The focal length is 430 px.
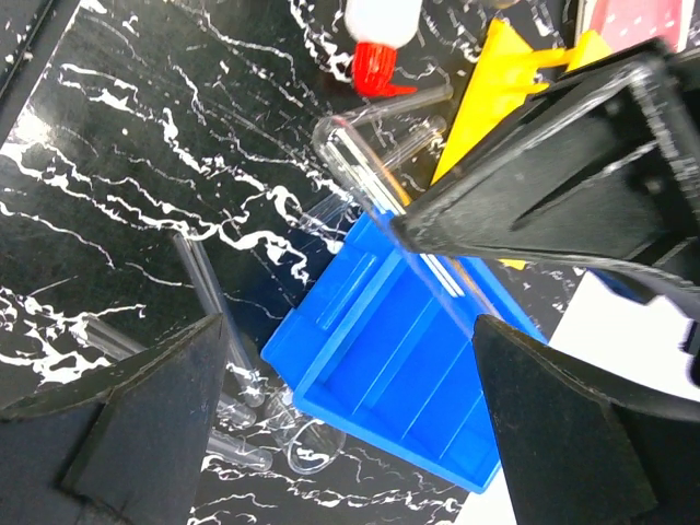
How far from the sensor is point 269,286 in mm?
389

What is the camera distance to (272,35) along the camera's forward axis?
33.0cm

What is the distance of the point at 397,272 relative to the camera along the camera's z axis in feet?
1.508

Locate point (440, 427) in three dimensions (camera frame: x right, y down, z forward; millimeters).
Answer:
(104, 194, 518)

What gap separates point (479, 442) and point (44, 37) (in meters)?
0.593

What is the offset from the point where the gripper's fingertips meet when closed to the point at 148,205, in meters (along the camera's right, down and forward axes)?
(-0.152, -0.066, 0.168)

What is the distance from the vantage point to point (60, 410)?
0.068 meters

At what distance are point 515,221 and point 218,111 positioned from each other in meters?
0.263

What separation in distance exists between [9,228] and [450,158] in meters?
0.380

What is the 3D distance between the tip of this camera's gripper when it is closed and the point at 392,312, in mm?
295

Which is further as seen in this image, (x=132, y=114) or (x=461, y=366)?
(x=461, y=366)

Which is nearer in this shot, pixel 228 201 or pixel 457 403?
pixel 228 201

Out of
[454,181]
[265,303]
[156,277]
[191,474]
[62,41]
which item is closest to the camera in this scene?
[191,474]

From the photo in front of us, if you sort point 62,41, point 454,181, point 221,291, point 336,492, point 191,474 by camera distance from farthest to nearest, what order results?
point 336,492, point 221,291, point 62,41, point 454,181, point 191,474

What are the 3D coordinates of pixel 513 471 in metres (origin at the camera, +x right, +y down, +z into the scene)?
(0.042, 0.054, 0.111)

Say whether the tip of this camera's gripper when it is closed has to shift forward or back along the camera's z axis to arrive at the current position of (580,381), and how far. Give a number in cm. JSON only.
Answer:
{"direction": "back", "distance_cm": 6.4}

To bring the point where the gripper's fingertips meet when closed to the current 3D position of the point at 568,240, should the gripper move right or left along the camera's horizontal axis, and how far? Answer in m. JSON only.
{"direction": "right", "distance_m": 0.075}

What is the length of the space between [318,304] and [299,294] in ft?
0.118

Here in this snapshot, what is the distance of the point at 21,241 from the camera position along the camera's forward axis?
0.925ft

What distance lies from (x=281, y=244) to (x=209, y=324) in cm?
25.7

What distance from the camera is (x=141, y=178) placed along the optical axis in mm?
310

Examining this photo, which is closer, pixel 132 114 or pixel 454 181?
pixel 454 181

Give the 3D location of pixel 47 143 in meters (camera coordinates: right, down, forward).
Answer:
(-0.199, -0.080, 0.275)

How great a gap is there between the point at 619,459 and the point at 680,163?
104mm

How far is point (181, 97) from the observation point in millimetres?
309

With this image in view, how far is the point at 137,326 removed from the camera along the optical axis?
0.337 meters

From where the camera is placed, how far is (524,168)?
13.7 centimetres
